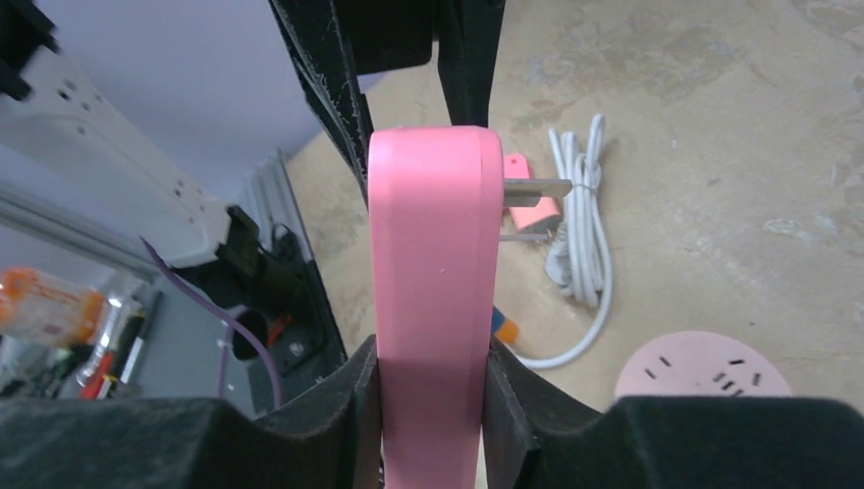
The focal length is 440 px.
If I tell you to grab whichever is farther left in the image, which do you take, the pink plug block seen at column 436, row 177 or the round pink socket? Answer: the pink plug block
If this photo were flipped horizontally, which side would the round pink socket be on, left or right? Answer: left
